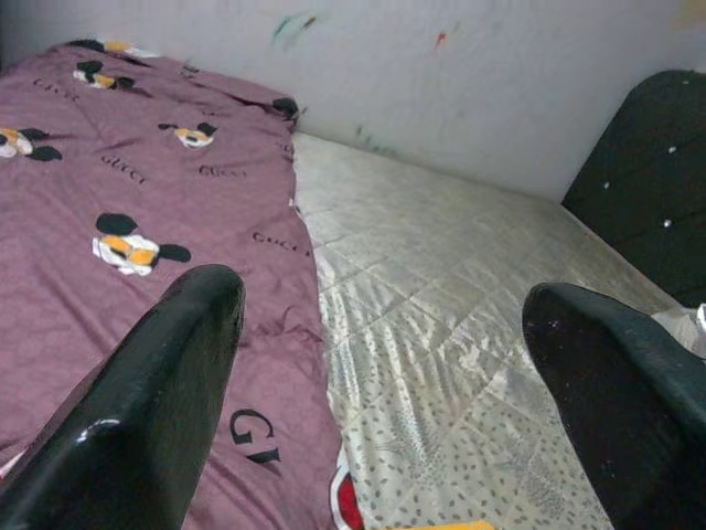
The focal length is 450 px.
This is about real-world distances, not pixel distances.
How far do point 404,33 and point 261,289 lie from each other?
3.199ft

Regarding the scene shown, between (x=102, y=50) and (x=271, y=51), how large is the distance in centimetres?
41.8

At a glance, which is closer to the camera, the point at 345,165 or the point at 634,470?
the point at 634,470

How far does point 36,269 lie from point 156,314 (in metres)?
0.557

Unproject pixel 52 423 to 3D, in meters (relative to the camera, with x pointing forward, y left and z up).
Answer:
(0.058, 0.039, -0.021)

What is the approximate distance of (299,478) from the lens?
41.2cm

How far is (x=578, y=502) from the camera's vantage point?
0.534 m

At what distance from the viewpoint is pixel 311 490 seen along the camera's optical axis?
409 mm

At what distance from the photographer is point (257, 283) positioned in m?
0.638

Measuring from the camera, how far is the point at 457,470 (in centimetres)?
51.2

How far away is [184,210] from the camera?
731mm

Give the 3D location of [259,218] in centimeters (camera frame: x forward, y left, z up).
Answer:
(78.5, 17.0, 8.0)

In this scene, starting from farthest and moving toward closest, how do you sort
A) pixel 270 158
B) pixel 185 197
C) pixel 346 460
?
pixel 270 158 → pixel 185 197 → pixel 346 460

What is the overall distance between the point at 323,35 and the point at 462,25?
0.401 metres

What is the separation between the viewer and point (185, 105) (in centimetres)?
106.8

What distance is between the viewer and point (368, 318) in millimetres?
697

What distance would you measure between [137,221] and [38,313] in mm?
226

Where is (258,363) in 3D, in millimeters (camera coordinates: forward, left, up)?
(511, 112, -114)

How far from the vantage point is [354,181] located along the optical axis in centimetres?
115.9

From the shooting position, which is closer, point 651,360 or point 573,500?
point 651,360

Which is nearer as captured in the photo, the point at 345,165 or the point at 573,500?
the point at 573,500

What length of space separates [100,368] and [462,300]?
0.814 meters

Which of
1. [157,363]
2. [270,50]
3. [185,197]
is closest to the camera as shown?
[157,363]
